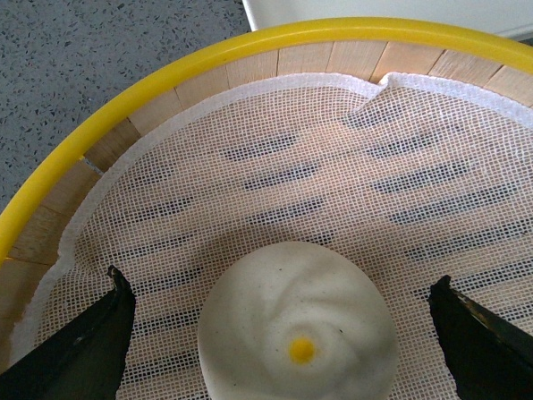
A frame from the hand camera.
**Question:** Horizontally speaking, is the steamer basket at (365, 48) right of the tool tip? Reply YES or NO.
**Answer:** YES

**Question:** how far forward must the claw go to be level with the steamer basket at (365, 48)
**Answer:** 0.047 metres

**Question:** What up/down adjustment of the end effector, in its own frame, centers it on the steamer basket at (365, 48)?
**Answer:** up: 0.060 metres

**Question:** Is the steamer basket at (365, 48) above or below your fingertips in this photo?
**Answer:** above

